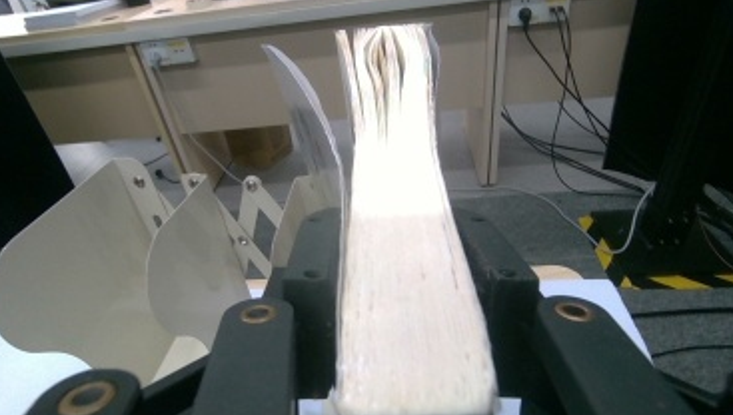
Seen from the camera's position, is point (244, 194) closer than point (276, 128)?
Yes

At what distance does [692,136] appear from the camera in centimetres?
112.0

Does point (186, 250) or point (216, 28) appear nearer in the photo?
point (186, 250)

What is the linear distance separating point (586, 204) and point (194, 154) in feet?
4.885

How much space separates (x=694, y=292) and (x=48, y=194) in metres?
1.950

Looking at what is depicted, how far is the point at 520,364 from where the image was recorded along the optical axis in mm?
76

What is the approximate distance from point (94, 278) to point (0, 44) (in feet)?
5.342

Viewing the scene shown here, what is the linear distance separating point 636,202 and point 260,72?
53.73 inches

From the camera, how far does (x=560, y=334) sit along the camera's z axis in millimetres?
63

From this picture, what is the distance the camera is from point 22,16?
63.12 inches

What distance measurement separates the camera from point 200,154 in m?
1.766

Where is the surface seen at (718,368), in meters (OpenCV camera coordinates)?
(0.799, 0.366, 1.001)

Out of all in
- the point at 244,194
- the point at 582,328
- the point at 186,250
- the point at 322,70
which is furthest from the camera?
the point at 322,70

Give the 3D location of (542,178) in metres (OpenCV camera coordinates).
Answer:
(0.678, -0.112, 1.701)

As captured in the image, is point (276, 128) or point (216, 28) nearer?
point (216, 28)

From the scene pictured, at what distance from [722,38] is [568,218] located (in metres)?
0.658

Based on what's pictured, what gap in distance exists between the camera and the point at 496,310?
0.245 feet

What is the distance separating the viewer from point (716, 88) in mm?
1045

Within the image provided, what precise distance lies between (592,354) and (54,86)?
190.4cm

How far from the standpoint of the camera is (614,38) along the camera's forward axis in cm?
136.5

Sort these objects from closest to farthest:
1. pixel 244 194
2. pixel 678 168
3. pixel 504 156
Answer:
pixel 244 194 → pixel 678 168 → pixel 504 156

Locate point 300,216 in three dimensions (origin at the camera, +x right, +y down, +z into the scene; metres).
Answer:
(-0.045, 0.006, 0.293)

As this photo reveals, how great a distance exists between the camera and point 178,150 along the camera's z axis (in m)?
1.655
